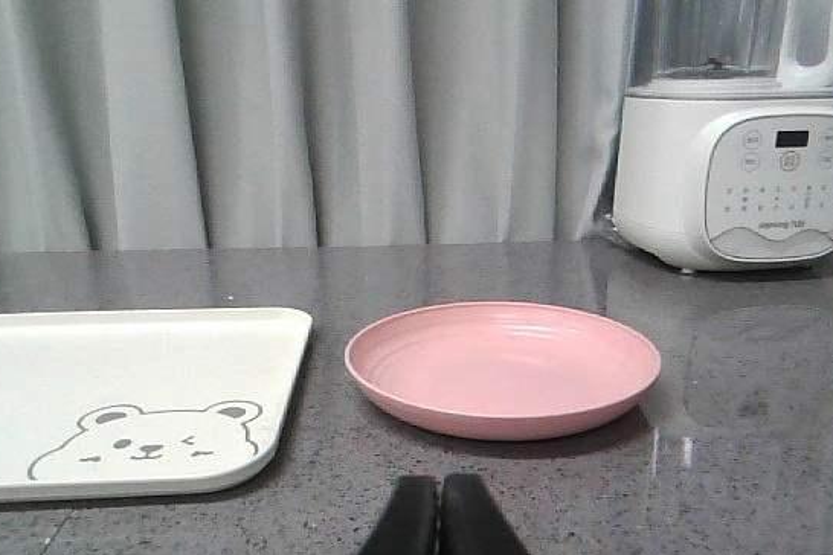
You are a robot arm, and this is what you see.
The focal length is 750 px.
In the photo, the tray located at column 113, row 403 is found to the left of the gripper.
Relative to the end effector, the pink plate located at column 463, row 369 falls on the right.
